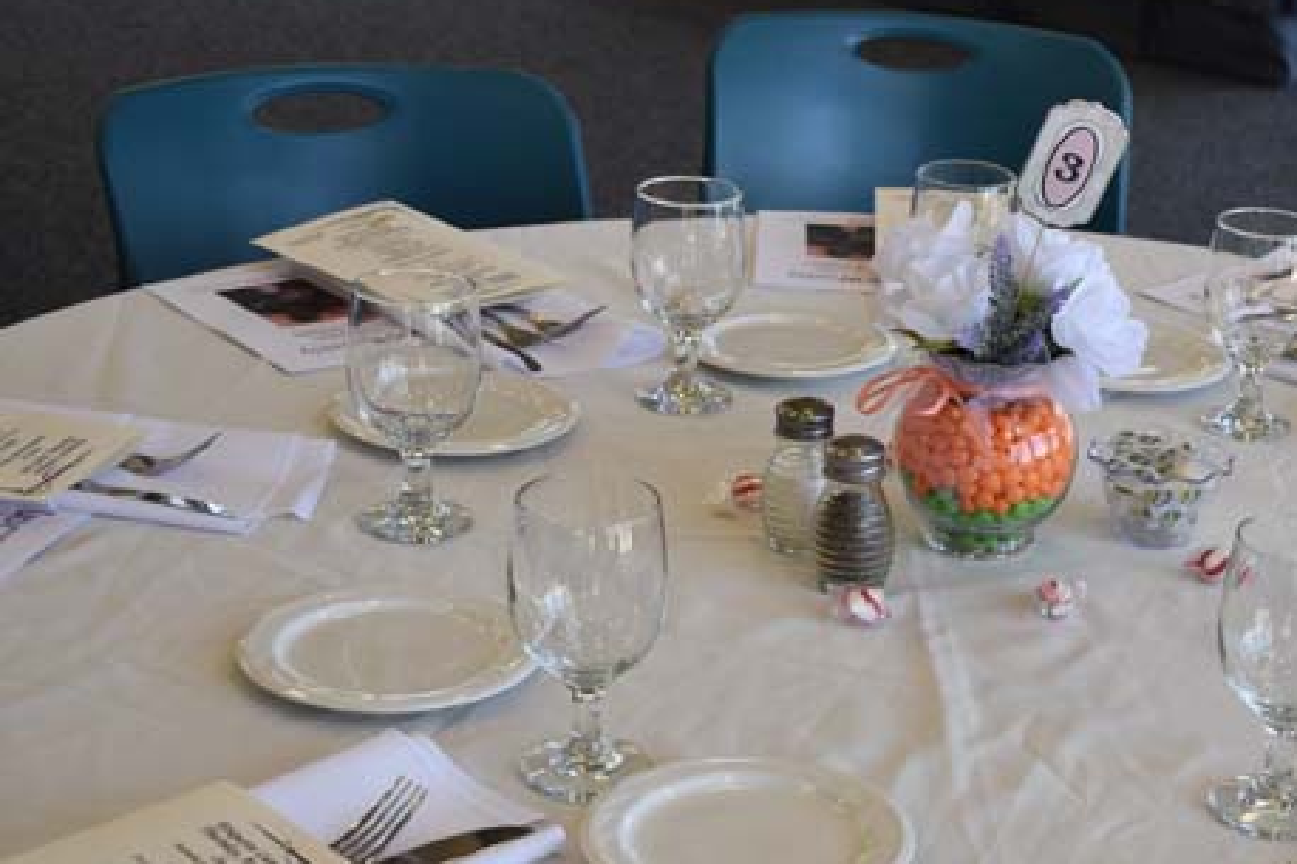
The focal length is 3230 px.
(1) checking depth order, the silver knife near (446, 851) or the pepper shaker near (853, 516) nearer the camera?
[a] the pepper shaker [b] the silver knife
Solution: b
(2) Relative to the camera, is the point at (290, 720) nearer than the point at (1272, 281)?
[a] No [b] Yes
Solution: b
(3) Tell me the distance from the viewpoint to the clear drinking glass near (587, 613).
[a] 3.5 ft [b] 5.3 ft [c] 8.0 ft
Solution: b
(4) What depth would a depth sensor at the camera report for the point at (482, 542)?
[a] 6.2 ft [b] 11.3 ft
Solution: a
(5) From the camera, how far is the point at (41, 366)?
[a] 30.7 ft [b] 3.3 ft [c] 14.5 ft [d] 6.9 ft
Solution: d
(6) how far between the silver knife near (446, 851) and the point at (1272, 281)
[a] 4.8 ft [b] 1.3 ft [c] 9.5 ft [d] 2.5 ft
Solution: d
